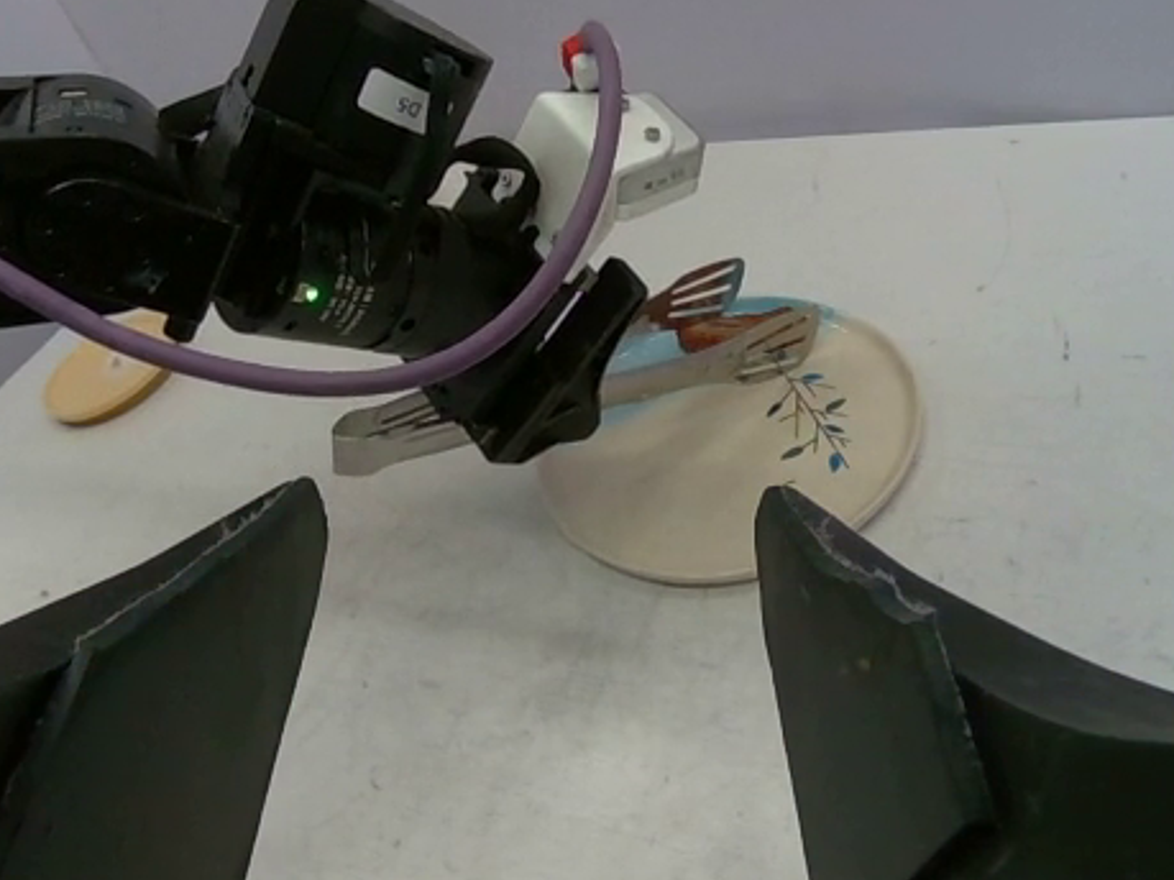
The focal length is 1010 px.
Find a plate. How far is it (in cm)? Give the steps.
Pixel: (656, 497)
Edges: (579, 547), (913, 380)
Apparent size = √((913 - 579)² + (547 - 380)²) = 373 px
Physical size ≈ 19.7 cm
Depth = focal length · physical size / apparent size = 1010 · 19.7 / 373 = 53.3 cm
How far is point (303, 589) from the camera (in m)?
0.14
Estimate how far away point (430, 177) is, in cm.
33.3
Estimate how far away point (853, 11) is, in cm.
68.3
